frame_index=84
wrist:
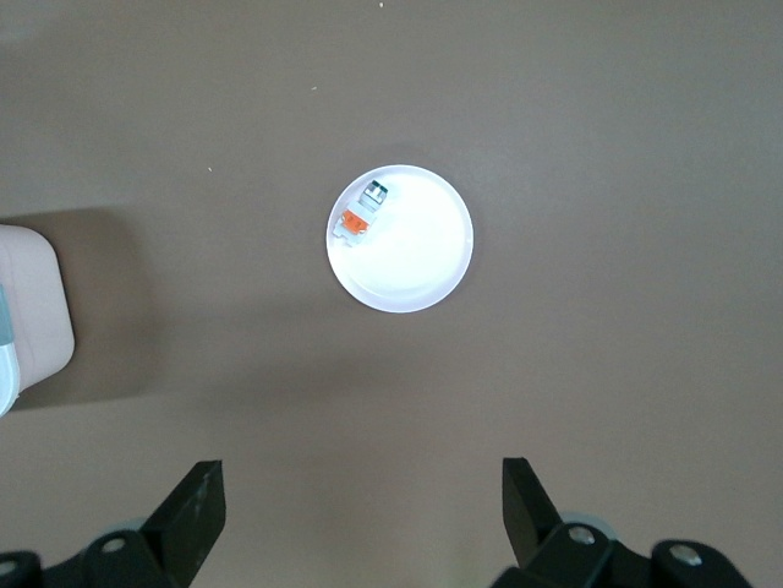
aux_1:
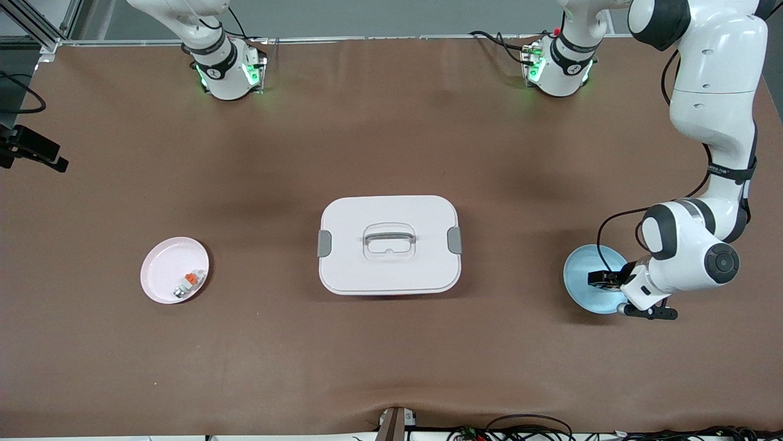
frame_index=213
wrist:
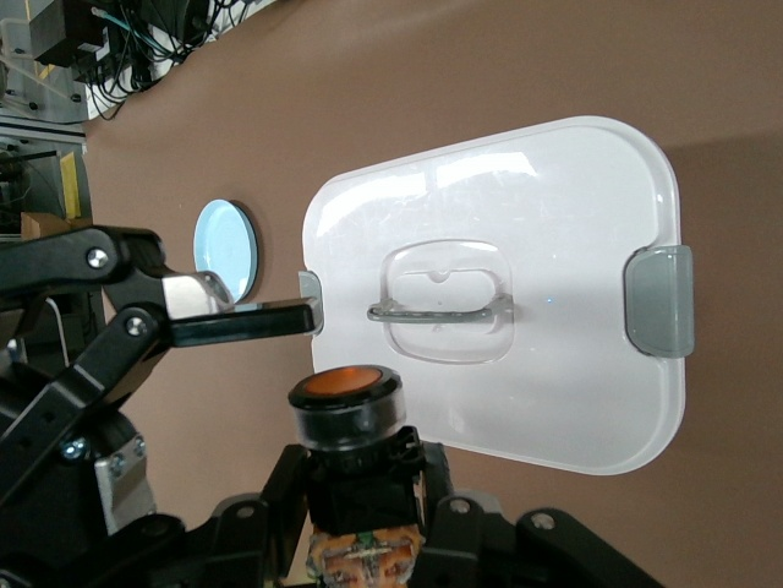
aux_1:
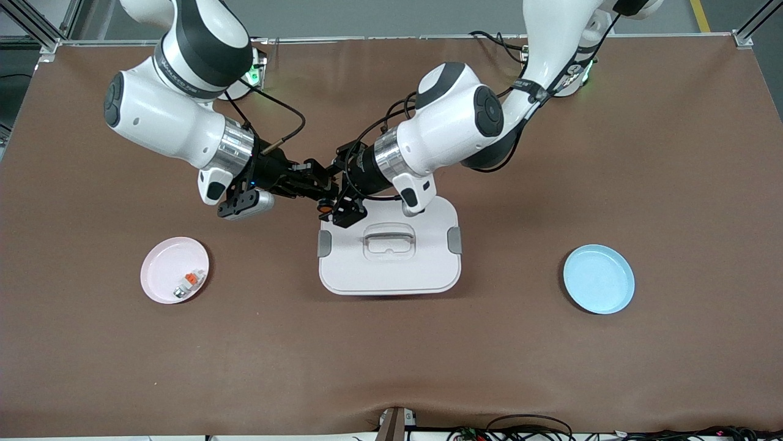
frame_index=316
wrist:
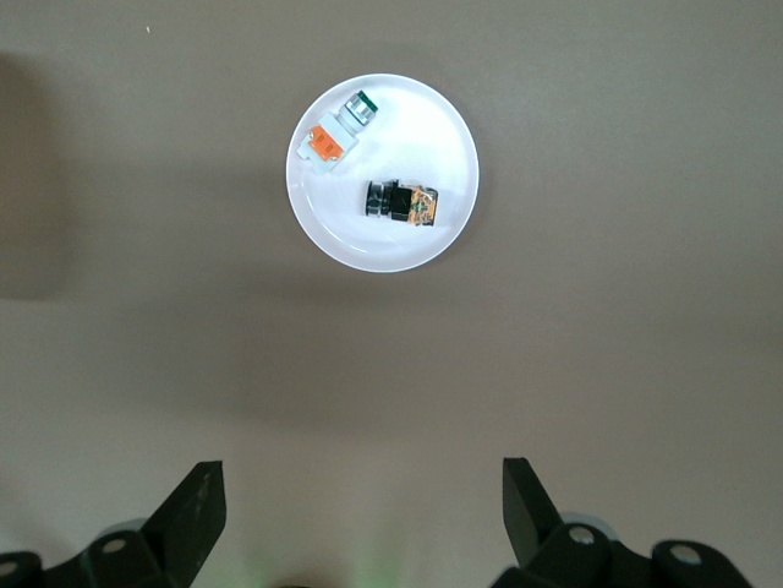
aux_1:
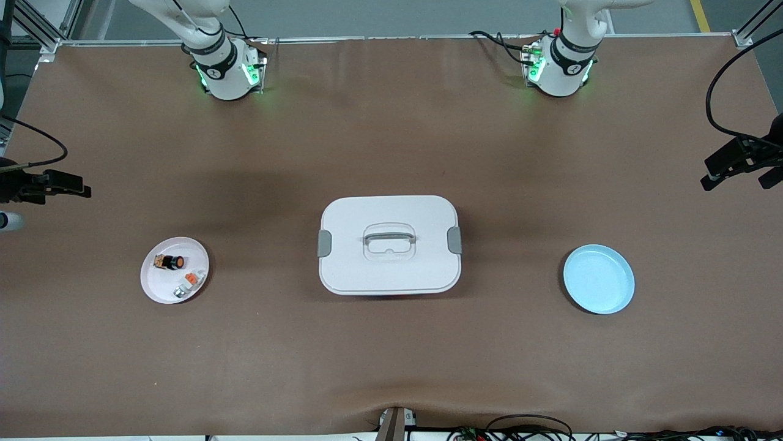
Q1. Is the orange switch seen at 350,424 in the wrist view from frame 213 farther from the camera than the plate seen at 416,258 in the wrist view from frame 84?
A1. No.

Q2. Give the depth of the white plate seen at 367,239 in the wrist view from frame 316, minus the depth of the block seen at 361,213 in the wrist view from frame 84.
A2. -3.9 inches.

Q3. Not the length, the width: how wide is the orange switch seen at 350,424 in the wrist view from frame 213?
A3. 1.2 inches.

